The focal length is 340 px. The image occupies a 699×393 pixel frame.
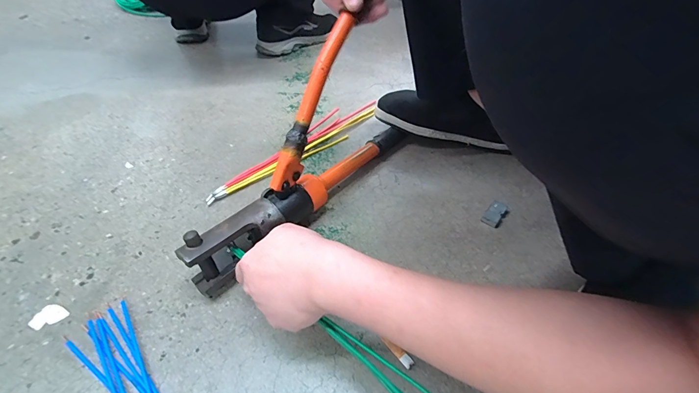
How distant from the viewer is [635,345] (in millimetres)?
186

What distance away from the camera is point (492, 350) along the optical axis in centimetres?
21.7

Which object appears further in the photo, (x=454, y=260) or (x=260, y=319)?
(x=454, y=260)

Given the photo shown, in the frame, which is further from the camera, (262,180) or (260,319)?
(262,180)

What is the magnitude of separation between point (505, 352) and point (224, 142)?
1.866ft

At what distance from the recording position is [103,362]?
1.207 ft

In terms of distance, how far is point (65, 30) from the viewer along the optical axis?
1.00 metres

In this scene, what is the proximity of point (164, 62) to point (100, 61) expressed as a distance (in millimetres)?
154

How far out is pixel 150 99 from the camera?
0.73 m

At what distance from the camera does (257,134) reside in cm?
63.9

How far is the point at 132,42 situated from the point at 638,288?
3.870 feet

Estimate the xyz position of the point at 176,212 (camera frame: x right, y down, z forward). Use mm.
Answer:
(-259, 24, 513)

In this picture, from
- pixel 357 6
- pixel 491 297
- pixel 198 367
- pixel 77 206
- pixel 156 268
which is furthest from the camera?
pixel 77 206

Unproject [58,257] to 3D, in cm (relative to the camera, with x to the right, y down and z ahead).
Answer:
(-39.1, 8.2, 46.1)

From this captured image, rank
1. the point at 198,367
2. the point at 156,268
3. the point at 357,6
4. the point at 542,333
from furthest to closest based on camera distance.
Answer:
the point at 156,268, the point at 357,6, the point at 198,367, the point at 542,333

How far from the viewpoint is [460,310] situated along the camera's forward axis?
234 millimetres

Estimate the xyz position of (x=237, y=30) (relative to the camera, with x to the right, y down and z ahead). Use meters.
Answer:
(-0.314, -0.467, 0.962)

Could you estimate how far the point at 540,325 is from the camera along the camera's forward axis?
8.27 inches

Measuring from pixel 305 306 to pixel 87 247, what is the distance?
0.37m

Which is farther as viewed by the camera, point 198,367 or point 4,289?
point 4,289

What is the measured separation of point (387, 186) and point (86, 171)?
504mm

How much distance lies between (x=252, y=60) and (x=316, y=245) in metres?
0.73

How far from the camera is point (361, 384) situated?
355 millimetres
